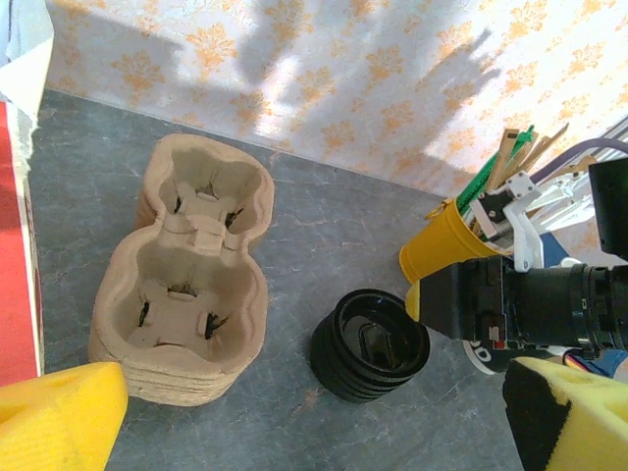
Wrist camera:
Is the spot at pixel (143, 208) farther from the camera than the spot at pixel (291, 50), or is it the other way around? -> the spot at pixel (291, 50)
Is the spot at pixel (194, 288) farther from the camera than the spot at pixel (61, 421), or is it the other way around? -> the spot at pixel (194, 288)
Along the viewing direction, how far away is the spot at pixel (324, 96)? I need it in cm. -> ~53.5 cm
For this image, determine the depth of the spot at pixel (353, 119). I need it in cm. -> ~57.5 cm
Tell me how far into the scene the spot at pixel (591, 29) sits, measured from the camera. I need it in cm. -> ~52.7 cm
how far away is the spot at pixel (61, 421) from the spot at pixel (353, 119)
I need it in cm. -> ~55.7 cm
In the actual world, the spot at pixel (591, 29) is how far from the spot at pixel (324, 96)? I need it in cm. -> ~37.8 cm
